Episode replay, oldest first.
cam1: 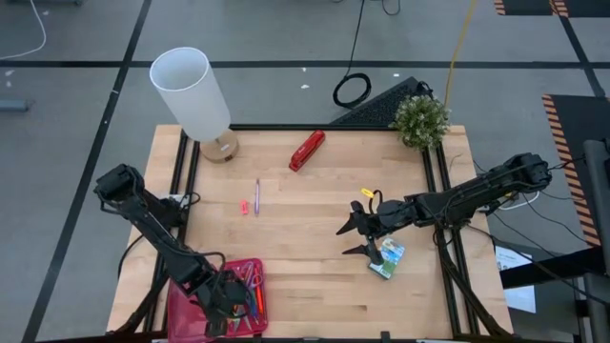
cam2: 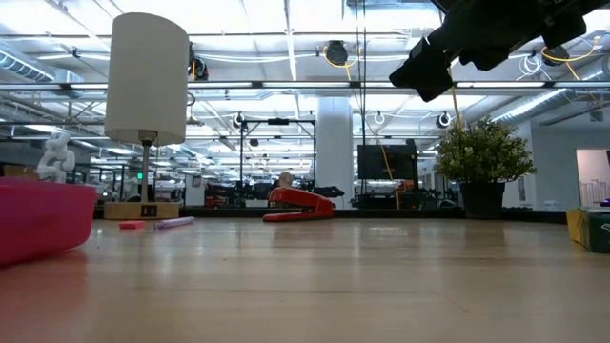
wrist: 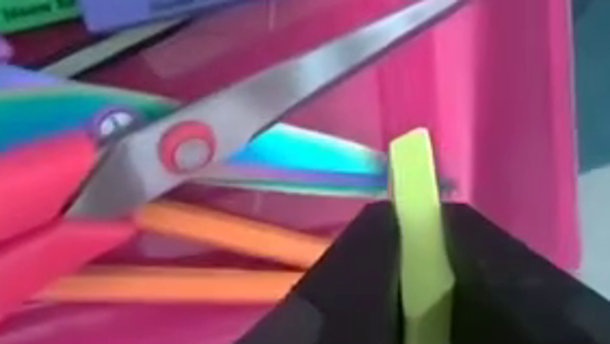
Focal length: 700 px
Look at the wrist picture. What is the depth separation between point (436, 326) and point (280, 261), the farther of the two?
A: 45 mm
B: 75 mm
B
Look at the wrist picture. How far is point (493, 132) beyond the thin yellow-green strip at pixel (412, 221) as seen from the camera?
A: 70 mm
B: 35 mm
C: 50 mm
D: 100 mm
A
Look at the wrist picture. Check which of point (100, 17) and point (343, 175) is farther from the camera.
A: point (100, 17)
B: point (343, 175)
B
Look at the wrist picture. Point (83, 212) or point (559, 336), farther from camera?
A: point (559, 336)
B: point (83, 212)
B
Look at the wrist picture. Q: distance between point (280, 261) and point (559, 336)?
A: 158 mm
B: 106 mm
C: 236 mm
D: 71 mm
B
